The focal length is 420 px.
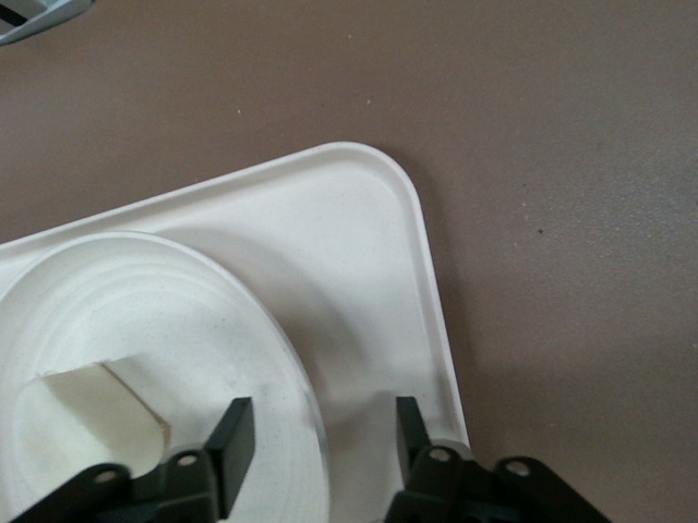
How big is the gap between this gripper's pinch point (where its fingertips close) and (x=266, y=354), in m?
0.041

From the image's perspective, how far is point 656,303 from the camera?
152 millimetres

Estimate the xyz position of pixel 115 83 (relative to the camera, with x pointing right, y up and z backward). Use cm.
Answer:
(-12.6, 9.6, -22.2)

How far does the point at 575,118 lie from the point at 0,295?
0.267 meters

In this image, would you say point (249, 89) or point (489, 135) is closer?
point (489, 135)

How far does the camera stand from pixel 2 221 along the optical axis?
0.241 metres

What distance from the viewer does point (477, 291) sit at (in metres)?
0.169

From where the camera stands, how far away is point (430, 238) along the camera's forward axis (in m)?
0.175

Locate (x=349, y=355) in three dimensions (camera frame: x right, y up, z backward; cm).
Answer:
(-0.1, -3.9, -17.8)

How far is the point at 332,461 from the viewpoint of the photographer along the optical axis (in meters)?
0.180

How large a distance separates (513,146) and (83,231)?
0.205 metres

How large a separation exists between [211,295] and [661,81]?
20.0 cm

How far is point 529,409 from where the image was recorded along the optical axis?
16.3cm

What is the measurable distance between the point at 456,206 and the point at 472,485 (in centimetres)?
10.4

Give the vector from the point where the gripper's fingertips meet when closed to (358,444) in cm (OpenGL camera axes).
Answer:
(1.4, -1.6, -1.3)

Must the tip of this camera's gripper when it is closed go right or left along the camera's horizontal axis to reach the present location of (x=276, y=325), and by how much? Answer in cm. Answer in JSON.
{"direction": "left", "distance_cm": 2.2}

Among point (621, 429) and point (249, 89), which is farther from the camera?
point (249, 89)

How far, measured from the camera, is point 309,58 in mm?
192

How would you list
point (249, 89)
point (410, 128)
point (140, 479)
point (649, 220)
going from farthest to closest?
point (249, 89) → point (410, 128) → point (649, 220) → point (140, 479)

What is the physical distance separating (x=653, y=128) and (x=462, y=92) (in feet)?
0.233

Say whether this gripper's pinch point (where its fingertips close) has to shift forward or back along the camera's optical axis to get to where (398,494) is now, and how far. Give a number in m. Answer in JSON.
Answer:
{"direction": "back", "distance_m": 0.072}

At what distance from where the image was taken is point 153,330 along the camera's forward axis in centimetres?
20.3

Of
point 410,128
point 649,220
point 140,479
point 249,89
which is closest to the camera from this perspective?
point 140,479

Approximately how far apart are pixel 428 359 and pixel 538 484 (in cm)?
7.3

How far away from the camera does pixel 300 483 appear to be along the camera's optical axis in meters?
0.183

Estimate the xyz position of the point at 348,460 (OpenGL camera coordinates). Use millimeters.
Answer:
(-1, -84, -178)

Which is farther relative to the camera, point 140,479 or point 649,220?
point 649,220
